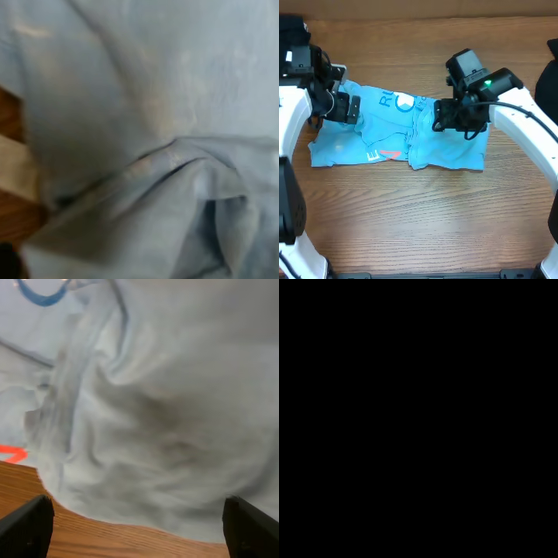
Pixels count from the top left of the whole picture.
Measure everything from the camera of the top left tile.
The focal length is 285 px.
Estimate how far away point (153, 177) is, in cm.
14.1
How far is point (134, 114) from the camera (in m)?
0.150
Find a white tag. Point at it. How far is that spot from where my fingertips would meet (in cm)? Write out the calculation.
Where the fingertips would meet: pixel (150, 258), depth ≈ 9.5 cm
White tag: pixel (3, 164), depth ≈ 14.9 cm
Ahead = object depth - fingertip depth = 14.9 - 9.5 = 5.4 cm
Right of the fingertips ≈ -7.8 cm
Down from the fingertips ≈ -3.0 cm
Total distance = √(ahead² + right² + down²) = √(5.4² + (-7.8)² + (-3.0)²) = 9.9 cm
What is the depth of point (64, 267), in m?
0.131
